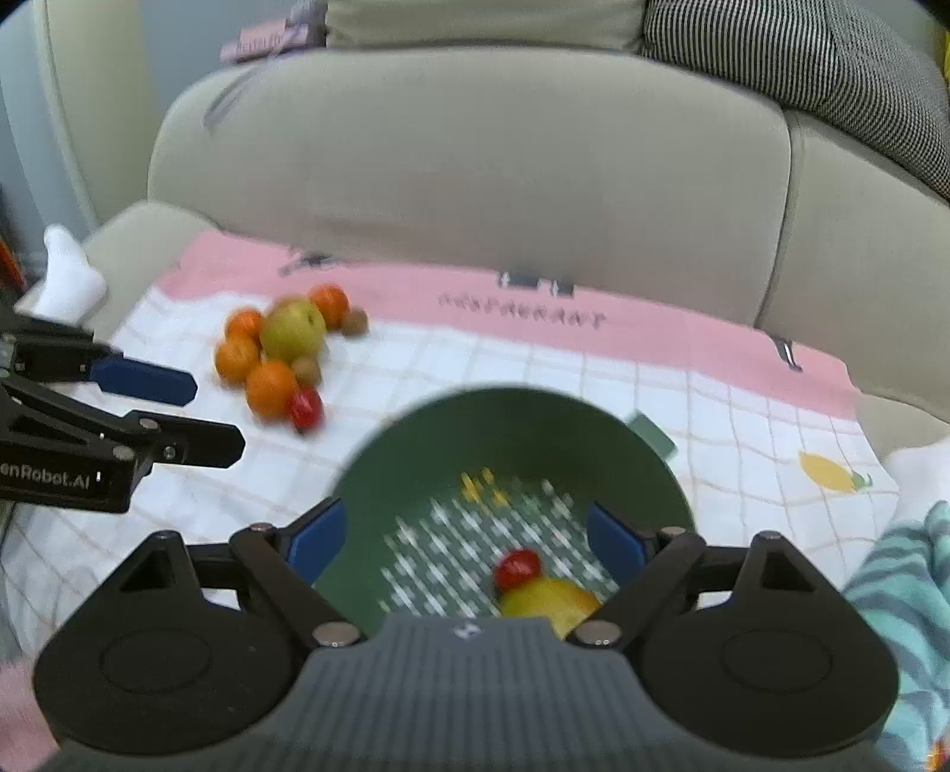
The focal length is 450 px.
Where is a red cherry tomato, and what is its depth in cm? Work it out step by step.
Pixel: (518, 567)
Edges: (493, 580), (539, 557)
Apparent size = sqrt((539 - 493)^2 + (580 - 557)^2) = 51 px
True size: about 3.0 cm
Depth = focal length * true size / apparent size = 450 * 3.0 / 51 = 26.5 cm
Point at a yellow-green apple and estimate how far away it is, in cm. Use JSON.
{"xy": [550, 600], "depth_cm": 20.9}
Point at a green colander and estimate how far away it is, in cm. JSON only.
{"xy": [452, 439], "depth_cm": 27.5}
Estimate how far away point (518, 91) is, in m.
0.405
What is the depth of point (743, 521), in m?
0.284
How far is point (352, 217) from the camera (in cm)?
51.5
